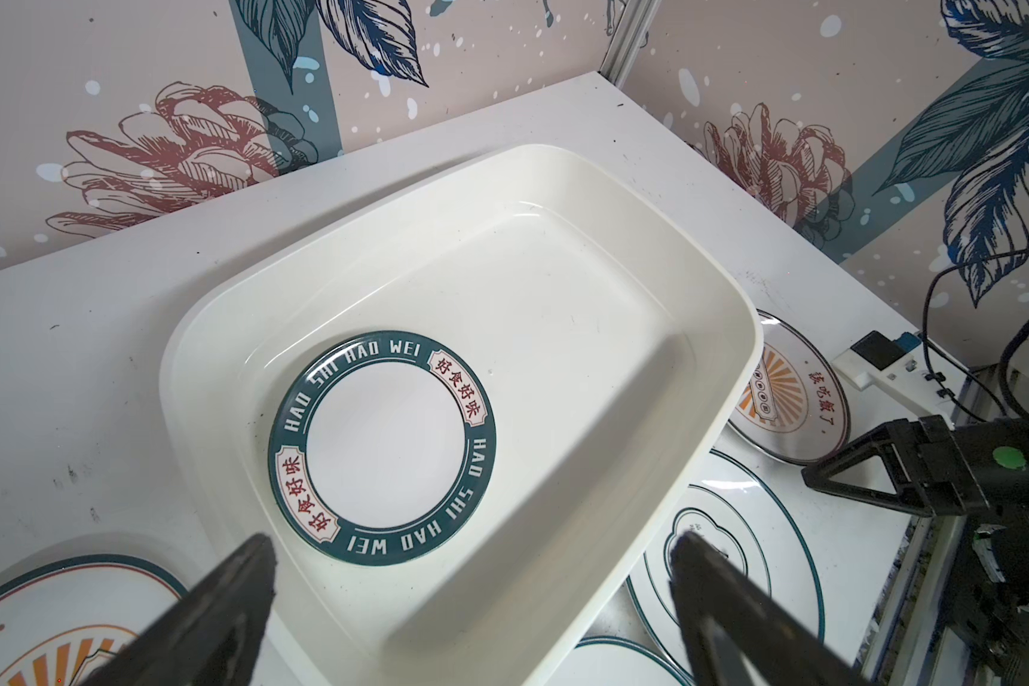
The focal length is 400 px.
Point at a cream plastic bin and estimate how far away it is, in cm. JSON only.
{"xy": [520, 260], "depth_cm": 48.2}
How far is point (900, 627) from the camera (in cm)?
36.6
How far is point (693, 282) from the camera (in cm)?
43.4
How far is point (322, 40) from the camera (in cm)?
43.8
